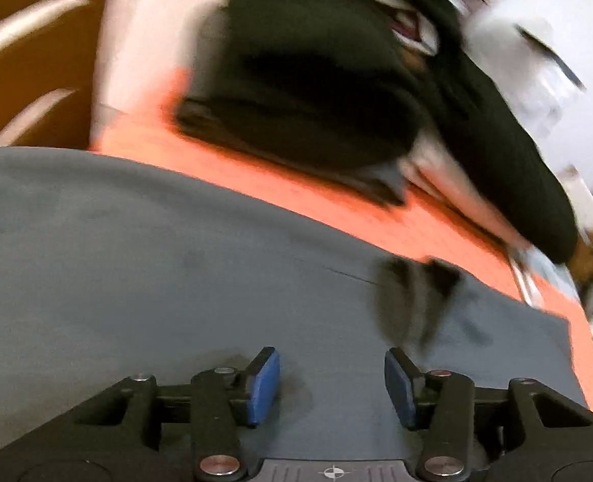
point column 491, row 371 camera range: 0.280 m
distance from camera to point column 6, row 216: 0.161 m
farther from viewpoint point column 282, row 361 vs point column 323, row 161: point column 323, row 161
